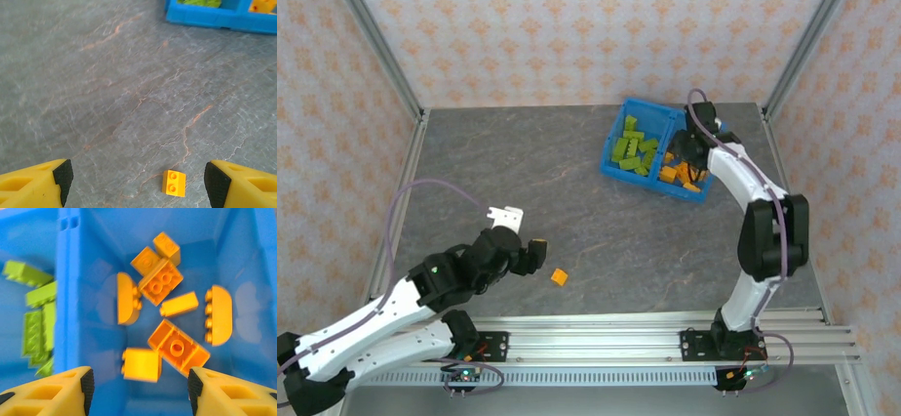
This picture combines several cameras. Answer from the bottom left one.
Is the blurred orange brick near <140, 365> more distant from the camera than 300 mm?
a) No b) Yes
Answer:
a) No
Estimate how far from the lens pixel <183, 368> is.
a) 17 mm b) 37 mm c) 168 mm d) 79 mm
Answer:
c) 168 mm
Pixel <121, 349> closer than pixel <253, 367>?
a) No b) Yes
Answer:
a) No
